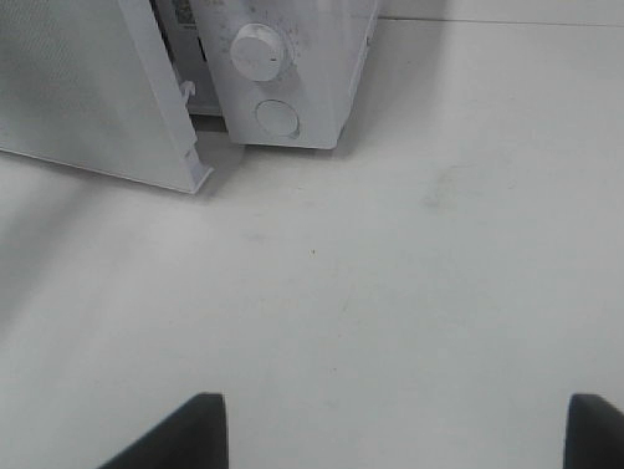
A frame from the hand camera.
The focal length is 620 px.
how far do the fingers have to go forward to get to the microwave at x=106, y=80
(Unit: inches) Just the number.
13.7
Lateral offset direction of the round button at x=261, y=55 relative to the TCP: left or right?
left
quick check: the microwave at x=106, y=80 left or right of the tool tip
left
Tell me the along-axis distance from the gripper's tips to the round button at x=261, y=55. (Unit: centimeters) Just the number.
36.7
